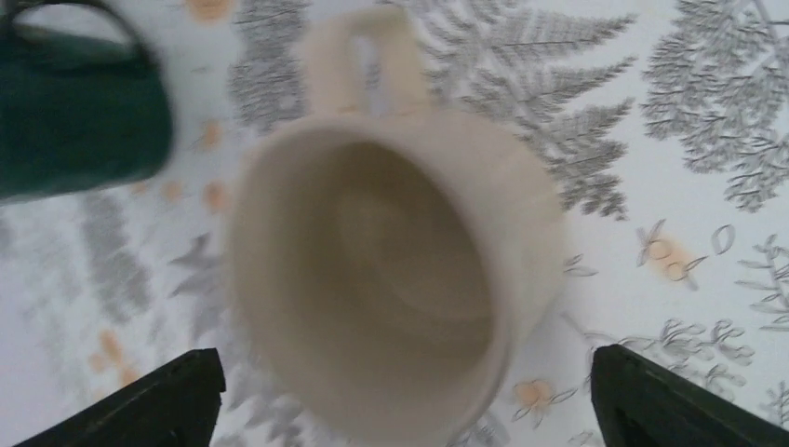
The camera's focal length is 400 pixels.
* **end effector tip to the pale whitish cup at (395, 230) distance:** 9.0 centimeters
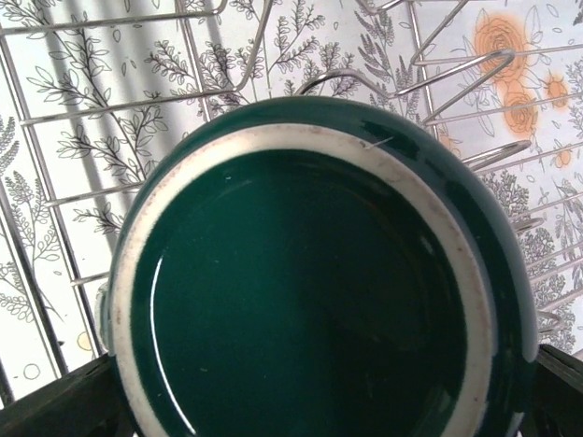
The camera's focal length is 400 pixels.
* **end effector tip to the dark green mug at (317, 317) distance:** 2.2 centimeters
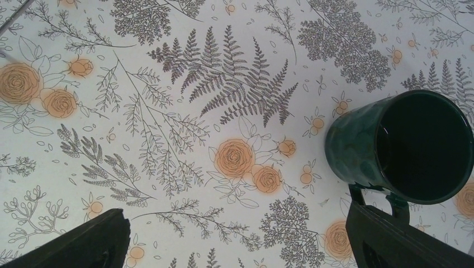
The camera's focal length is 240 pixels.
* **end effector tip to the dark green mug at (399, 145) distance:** 23.2 centimeters
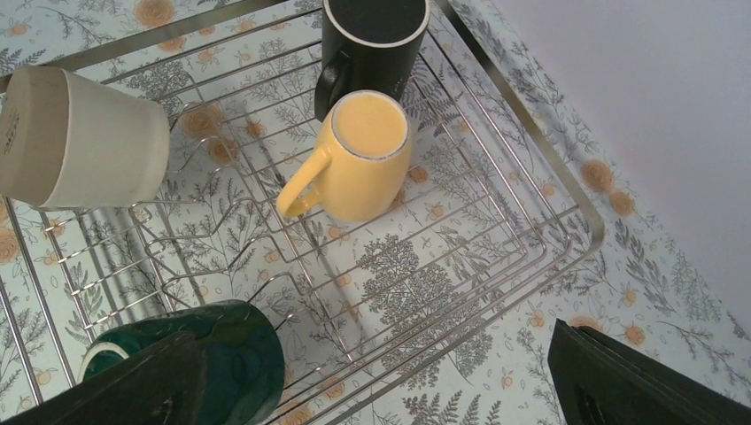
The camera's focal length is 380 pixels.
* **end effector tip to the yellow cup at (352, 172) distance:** 18.4 centimeters
